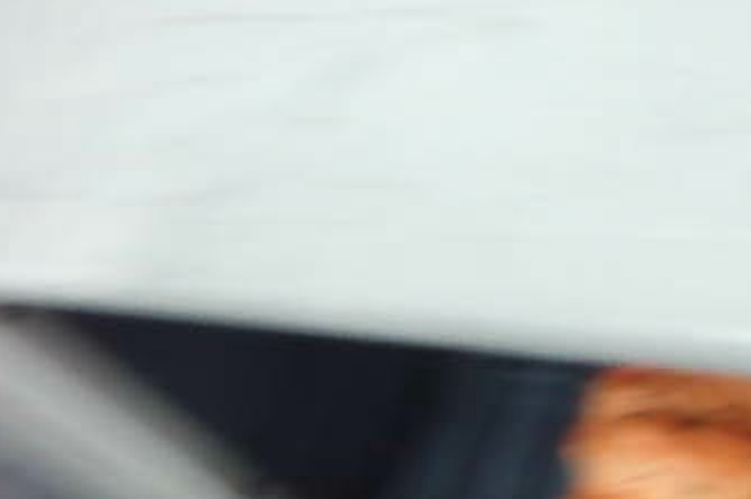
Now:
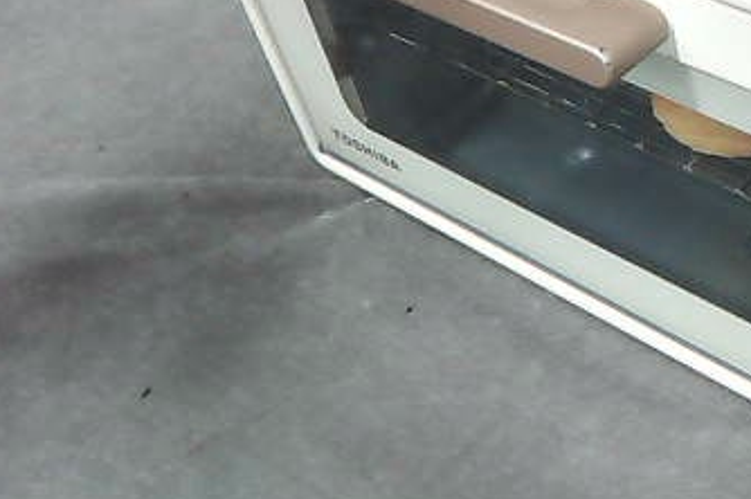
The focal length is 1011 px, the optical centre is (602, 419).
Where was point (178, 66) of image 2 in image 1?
[54, 491]
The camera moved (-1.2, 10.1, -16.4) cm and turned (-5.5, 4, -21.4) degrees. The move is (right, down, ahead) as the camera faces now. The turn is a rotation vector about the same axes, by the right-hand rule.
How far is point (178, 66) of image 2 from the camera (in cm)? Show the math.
Same point in image 1: (54, 491)
Lens distortion: small
Without the rotation = (54, 491) rotated by (5.5, -4, 21.4) degrees = (-14, 169)
Parallax in x = -14 - 178 = -192 px
Pixels from centre = -14 - 602 = -616 px
Depth = (focal length * move right - pixels from centre * move ahead) / parallax = (1011 * (-1.2) - (-616) * (-16.4)) / (-192) = (-1213.2 - 10102.4) / (-192) = -11315.6 / (-192) = 58.9 cm
